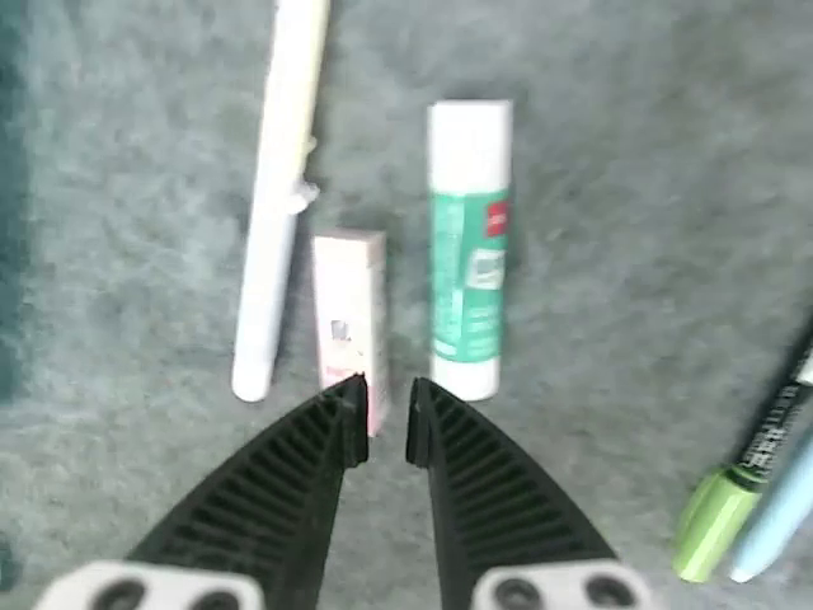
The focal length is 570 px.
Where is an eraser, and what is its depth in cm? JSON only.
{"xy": [349, 311], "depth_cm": 15.9}
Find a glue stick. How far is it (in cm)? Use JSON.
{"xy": [470, 248], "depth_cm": 15.0}
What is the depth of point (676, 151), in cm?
16.1
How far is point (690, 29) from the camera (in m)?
0.150
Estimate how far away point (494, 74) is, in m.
0.154
